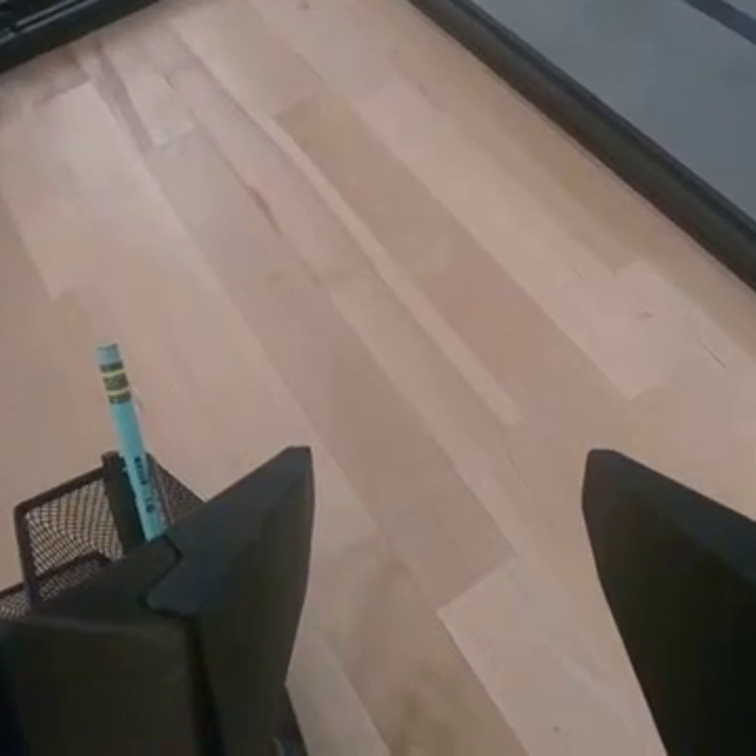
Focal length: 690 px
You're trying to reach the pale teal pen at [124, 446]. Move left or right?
left
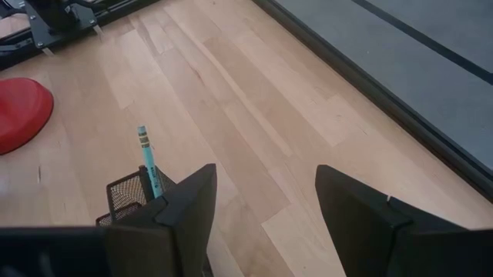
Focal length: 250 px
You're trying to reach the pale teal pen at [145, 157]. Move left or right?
left
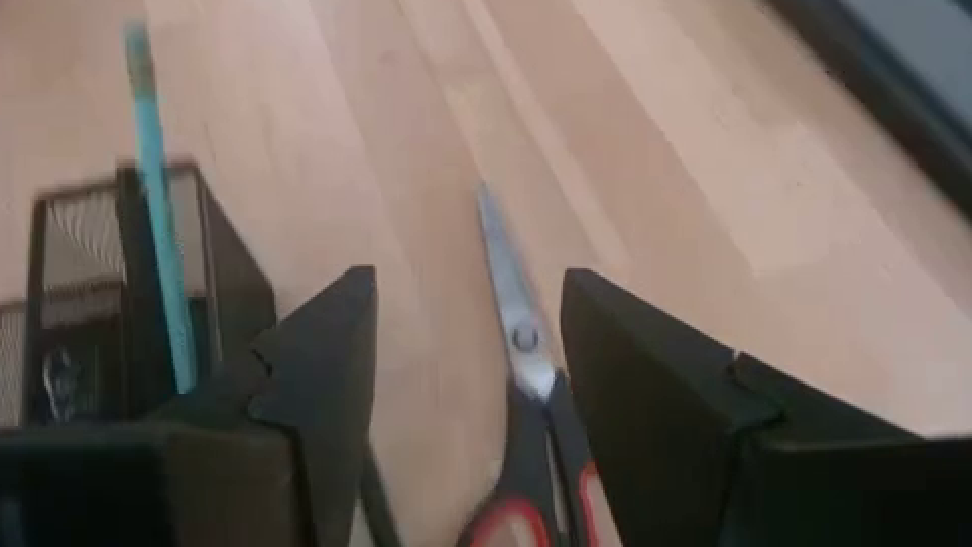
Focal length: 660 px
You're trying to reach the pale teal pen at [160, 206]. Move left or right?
left
